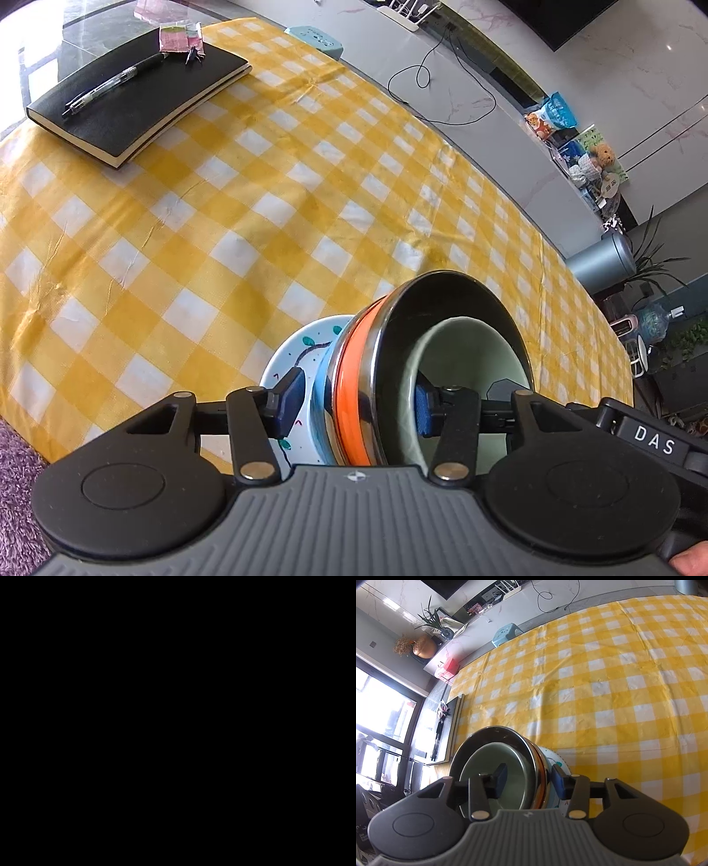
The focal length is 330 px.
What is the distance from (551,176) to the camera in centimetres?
130.9

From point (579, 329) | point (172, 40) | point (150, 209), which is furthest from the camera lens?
point (579, 329)

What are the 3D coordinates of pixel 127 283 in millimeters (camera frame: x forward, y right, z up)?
(181, -150, 8)

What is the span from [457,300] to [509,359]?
4.5 centimetres

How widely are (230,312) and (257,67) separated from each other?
1.047 feet

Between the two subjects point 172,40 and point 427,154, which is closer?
point 172,40

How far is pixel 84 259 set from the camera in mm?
167

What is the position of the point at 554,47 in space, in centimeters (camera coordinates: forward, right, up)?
(93.7, 87.6, 109.6)

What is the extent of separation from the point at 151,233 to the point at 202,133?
0.117 meters

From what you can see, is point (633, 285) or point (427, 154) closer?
point (427, 154)

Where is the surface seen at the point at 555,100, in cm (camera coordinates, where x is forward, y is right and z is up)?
(119.0, 98.6, 96.0)

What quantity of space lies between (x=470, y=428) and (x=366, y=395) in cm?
4.1

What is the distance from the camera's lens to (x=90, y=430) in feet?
0.448

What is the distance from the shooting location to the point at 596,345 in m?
0.519

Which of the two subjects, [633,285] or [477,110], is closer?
[477,110]

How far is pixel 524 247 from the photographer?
474 mm

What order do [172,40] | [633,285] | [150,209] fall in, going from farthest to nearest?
1. [633,285]
2. [172,40]
3. [150,209]

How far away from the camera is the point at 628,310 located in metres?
1.908

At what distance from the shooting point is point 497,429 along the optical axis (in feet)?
0.297

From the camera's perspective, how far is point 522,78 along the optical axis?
1208 mm

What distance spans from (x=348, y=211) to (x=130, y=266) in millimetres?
197

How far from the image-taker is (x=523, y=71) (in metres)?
1.178

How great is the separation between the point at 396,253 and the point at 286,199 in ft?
0.379
